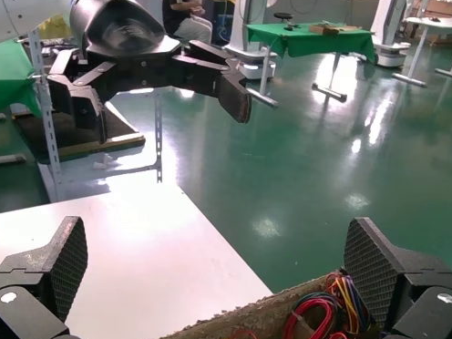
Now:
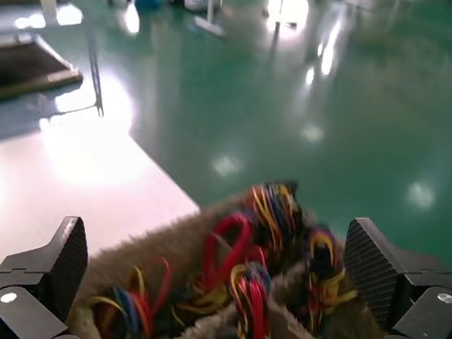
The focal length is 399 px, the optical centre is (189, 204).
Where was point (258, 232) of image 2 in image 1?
[337, 316]
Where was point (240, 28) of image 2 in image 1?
[289, 98]
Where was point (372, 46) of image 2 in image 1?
[421, 122]
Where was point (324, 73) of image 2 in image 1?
[371, 145]
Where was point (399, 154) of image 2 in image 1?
[451, 232]
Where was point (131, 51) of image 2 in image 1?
[185, 115]
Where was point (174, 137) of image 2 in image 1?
[224, 198]
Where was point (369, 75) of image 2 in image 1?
[419, 150]
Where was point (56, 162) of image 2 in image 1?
[126, 222]
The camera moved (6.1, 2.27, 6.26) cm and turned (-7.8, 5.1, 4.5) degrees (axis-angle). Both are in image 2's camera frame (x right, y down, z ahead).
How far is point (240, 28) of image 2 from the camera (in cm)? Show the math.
Match in image 1: (289, 98)
Lens distortion: small
With the camera's turn undone = (289, 98) rotated by (7.8, -5.1, -4.5) degrees = (245, 33)
Parallax in x = 245 - 240 = 5 px, too small to triangulate
Estimated depth ≈ 341.9 cm
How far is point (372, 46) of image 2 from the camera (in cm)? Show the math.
Match in image 1: (421, 122)
Lens distortion: small
With the camera's turn undone = (421, 122) rotated by (7.8, -5.1, -4.5) degrees = (375, 52)
Parallax in y = 52 - 46 = 6 px, too small to triangulate
Estimated depth ≈ 320.1 cm
